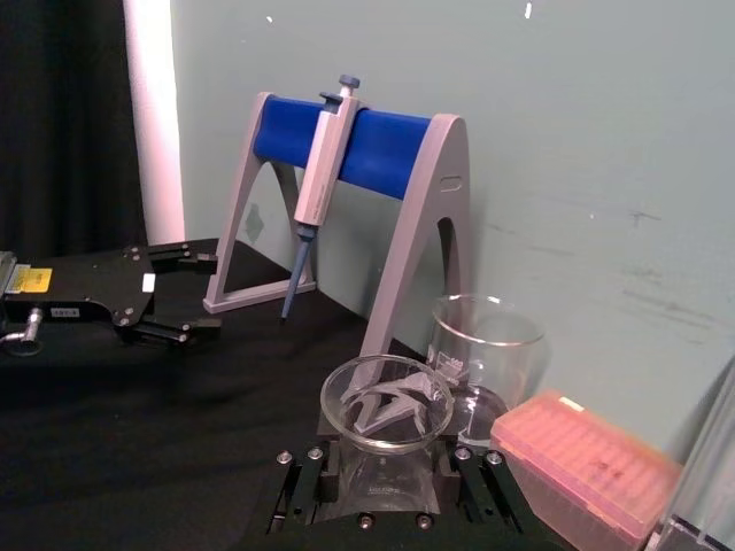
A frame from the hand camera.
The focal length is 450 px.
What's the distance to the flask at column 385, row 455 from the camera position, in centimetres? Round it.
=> Approx. 14 cm.
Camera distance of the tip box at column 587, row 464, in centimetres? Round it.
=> Approx. 32 cm.
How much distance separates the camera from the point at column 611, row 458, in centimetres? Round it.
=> Approx. 33 cm.
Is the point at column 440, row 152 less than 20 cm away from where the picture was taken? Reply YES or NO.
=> NO.
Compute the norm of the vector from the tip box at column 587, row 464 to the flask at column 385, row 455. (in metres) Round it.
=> Approx. 0.25 m.
